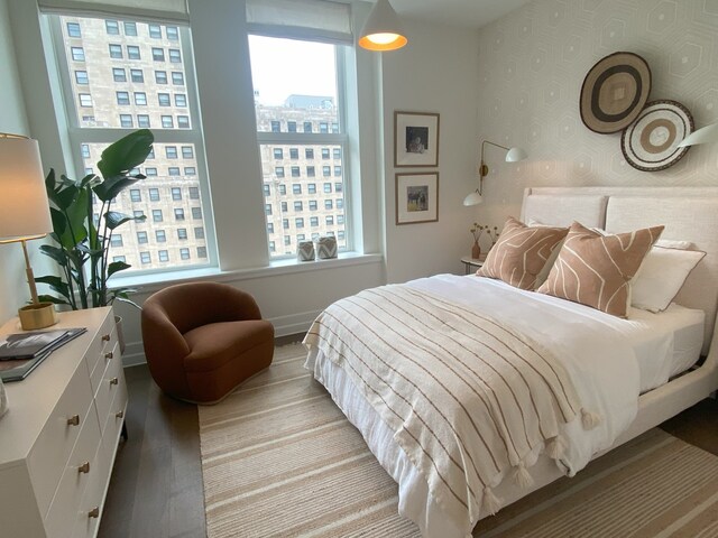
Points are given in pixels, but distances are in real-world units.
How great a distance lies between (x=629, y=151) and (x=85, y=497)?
3515 mm

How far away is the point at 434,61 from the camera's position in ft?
11.7

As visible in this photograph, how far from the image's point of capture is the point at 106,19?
107 inches

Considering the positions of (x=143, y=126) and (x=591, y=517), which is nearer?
(x=591, y=517)

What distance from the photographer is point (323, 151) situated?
3.63 meters

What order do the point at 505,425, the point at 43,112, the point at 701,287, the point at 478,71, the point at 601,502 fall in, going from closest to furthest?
the point at 505,425
the point at 601,502
the point at 701,287
the point at 43,112
the point at 478,71

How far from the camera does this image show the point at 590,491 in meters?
1.65

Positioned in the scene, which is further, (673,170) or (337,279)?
(337,279)

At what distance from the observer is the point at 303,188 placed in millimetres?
3609

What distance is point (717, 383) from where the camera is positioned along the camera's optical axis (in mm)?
2062

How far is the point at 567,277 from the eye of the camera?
2146mm

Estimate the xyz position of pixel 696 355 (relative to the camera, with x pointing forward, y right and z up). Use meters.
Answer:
(2.04, 1.88, -0.48)

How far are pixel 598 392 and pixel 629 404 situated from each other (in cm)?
24

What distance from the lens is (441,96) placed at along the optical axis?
3678 mm

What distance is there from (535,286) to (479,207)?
5.78 ft

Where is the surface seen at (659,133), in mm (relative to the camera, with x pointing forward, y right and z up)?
(2389, 1965, 885)

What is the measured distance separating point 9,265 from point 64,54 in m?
1.75

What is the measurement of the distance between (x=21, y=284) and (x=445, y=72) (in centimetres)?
385

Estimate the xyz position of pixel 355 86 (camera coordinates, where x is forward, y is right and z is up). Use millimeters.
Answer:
(3441, -37, 1719)

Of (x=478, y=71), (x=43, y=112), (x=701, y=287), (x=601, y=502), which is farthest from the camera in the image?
(x=478, y=71)

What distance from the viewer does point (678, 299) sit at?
220 cm

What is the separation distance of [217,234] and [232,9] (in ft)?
5.90
